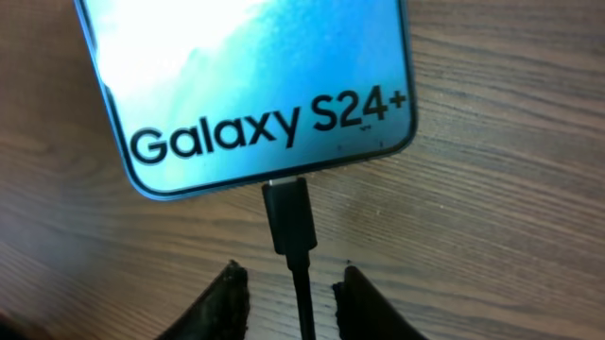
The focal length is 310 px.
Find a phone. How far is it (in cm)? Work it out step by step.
Position in the image: (257, 88)
Endpoints: (105, 100), (415, 100)
Size in the image = 415 - 105 = 310 px
Actual size ~ 7.5 cm
Depth = focal length * actual size / size in the image = 310 * 7.5 / 310 = 7.5 cm
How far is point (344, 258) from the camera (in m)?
0.228
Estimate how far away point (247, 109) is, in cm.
7.3
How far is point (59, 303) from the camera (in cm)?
31.0
